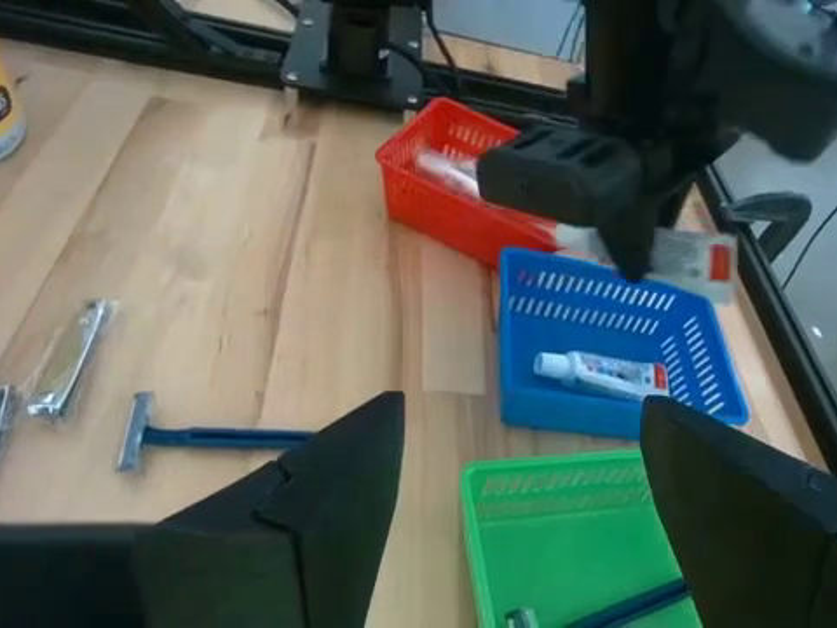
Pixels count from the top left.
What does the arm have to do, in the gripper's frame, to bring its fingertips to the green bin located at <569, 552>?
A) left: 38 mm; down: 175 mm; forward: 151 mm
B) right: 38 mm; up: 175 mm; forward: 151 mm
C) left: 38 mm; up: 175 mm; forward: 151 mm
D) right: 38 mm; down: 175 mm; forward: 151 mm

D

Along the approach direction, how far must the gripper still advance to reach the blue bin located at <574, 311>?
A) 127 mm
B) 191 mm
C) 290 mm
D) 438 mm

C

